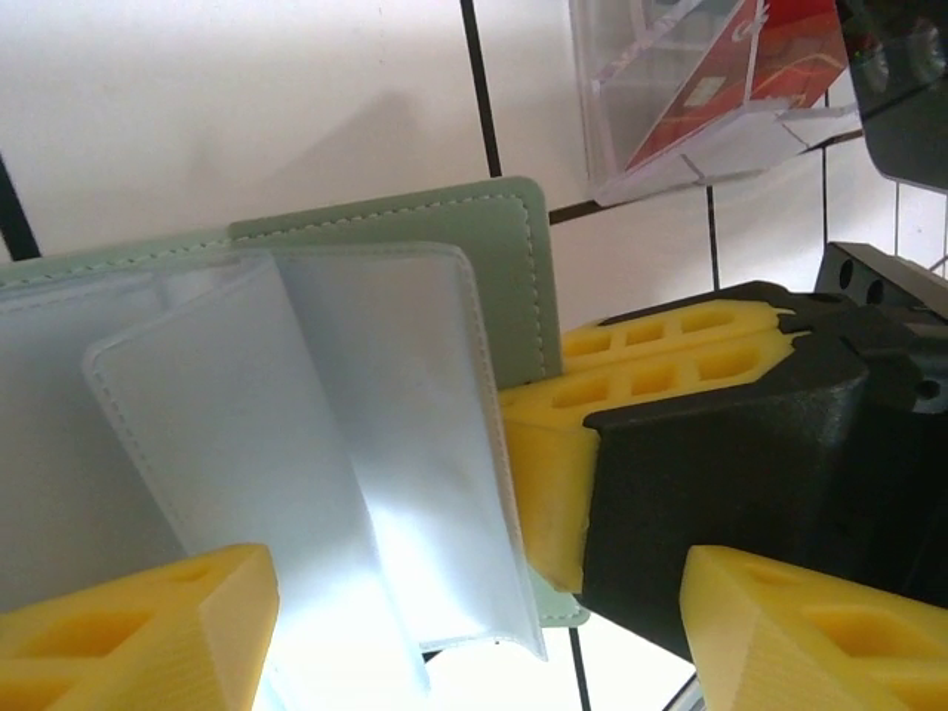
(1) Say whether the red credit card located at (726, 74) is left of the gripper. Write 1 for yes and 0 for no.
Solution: 0
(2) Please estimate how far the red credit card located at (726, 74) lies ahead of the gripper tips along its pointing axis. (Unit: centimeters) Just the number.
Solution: 9.0
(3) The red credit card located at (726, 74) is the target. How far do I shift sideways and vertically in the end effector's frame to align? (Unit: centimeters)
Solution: 6.1 to the right / 7.1 up
